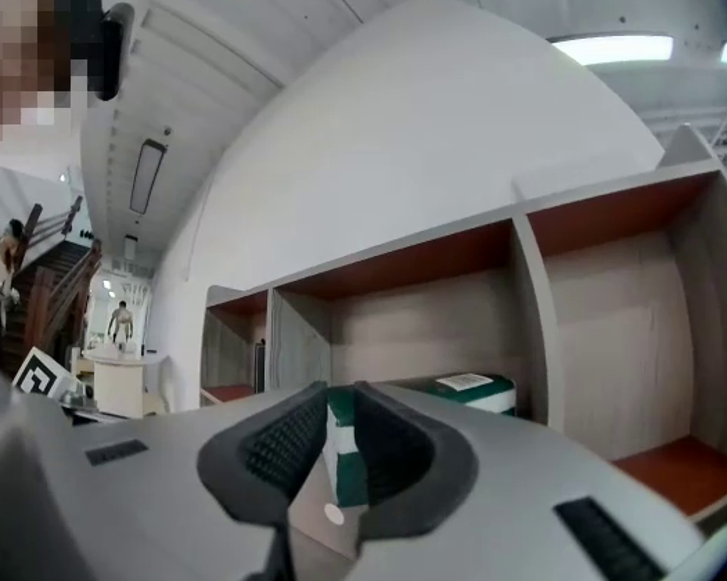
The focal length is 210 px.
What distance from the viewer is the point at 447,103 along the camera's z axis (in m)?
0.33

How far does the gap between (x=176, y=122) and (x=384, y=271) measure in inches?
90.17

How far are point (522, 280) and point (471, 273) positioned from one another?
0.329ft

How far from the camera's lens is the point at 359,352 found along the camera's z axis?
34.2 centimetres

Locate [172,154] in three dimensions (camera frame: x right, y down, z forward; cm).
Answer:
(-186.8, -136.1, 133.4)

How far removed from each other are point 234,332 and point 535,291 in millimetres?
601

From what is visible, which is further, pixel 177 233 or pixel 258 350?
pixel 177 233

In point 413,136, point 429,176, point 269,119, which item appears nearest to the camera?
point 429,176

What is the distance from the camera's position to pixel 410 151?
0.36 meters

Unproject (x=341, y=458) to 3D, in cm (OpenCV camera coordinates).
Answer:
(-1.2, 11.1, 11.7)

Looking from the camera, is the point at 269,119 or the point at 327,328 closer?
the point at 327,328

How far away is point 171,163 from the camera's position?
1.43 m

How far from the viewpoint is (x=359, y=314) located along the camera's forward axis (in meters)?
0.36

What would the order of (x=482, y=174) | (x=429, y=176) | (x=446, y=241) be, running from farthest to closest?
(x=429, y=176) → (x=482, y=174) → (x=446, y=241)

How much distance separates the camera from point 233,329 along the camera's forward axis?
49.1 centimetres

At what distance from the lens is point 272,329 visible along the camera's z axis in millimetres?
274

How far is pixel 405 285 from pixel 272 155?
32.41 inches

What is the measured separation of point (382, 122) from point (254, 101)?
1575 mm

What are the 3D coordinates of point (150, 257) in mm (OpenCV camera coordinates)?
(-4528, -662, 3123)

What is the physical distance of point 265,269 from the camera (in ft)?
1.80

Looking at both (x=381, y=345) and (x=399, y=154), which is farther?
(x=399, y=154)

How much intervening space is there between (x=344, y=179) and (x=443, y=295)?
0.34 m

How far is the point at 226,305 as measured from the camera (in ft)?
1.34
